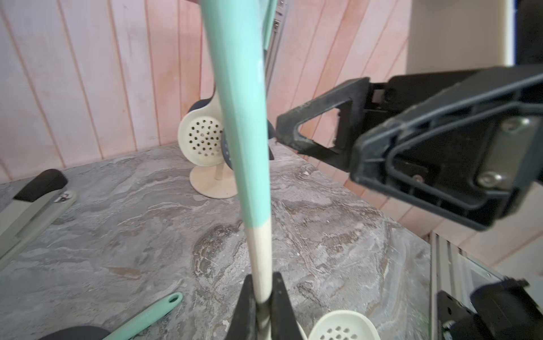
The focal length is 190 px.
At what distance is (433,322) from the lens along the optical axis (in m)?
0.35

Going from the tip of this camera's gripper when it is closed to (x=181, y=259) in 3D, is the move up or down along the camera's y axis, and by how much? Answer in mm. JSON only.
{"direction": "down", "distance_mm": 85}

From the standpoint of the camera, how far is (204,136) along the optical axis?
365 millimetres

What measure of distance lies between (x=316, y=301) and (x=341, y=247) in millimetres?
144

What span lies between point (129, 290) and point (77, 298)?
0.06 meters

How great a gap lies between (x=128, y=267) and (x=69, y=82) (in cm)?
34.8

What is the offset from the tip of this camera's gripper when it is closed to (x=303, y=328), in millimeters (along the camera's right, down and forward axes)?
(57, 172, 198)

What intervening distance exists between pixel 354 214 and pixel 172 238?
0.46m

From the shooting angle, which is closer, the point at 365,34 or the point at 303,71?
the point at 365,34

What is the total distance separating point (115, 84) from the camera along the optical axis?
1.376 ft

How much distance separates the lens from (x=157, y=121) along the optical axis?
527 mm

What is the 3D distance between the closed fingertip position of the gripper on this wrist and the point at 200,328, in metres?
0.24

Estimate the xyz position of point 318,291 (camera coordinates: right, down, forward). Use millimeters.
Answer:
(94, 198, 343)

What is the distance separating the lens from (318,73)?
0.65m

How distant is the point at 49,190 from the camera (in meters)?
0.30

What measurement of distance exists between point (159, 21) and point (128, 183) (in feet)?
1.13

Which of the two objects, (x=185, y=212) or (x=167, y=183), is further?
(x=167, y=183)

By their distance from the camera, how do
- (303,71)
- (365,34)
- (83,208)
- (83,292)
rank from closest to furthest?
1. (83,292)
2. (83,208)
3. (365,34)
4. (303,71)

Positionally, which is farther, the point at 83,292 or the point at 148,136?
the point at 148,136

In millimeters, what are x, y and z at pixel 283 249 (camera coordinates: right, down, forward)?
(35, 145, 389)

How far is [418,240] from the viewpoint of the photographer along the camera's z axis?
0.53 meters

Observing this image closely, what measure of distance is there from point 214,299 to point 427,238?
63.3 centimetres

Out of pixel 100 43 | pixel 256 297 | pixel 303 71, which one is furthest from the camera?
pixel 303 71

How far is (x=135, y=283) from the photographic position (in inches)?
10.97

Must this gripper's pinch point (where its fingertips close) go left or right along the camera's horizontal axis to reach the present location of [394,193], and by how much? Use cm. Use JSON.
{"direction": "right", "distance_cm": 6.1}

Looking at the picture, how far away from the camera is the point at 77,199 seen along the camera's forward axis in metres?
0.35

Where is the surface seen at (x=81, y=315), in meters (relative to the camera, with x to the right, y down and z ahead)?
(-0.232, 0.167, 0.238)
